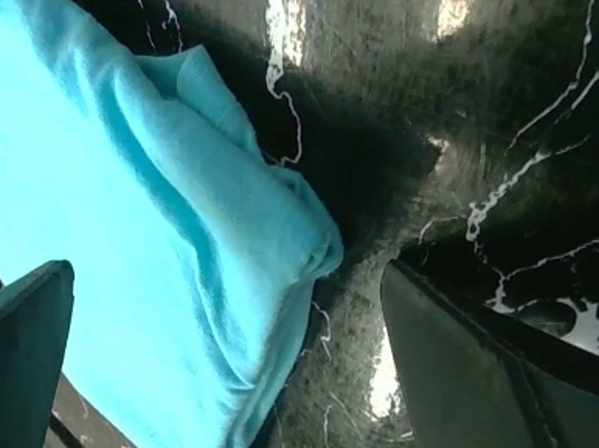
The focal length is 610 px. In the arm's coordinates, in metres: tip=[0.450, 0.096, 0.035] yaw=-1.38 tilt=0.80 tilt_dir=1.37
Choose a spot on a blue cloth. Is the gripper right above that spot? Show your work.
Blue cloth: pixel (98, 157)
Spot straight below the gripper: (229, 268)
Gap right in the picture ≈ -0.055 m
Gap up in the picture ≈ 0.009 m
Picture right, in the arm's axes = (cos(yaw), sin(yaw)) = (cos(-1.38), sin(-1.38)) = (0.190, -0.982)
Picture up, in the arm's axes = (-sin(yaw), cos(yaw)) = (0.982, 0.190)
Move = gap right · picture right + gap up · picture up = -0.055 · (0.190, -0.982) + 0.009 · (0.982, 0.190) = (-0.002, 0.056) m
Goal = tip + move = (0.450, 0.096) + (-0.002, 0.056) = (0.448, 0.152) m
Distance to move = √((-0.002)² + 0.056²) = 0.056 m
Lined up (within 0.02 m)? 0.056 ≥ 0.02, so no
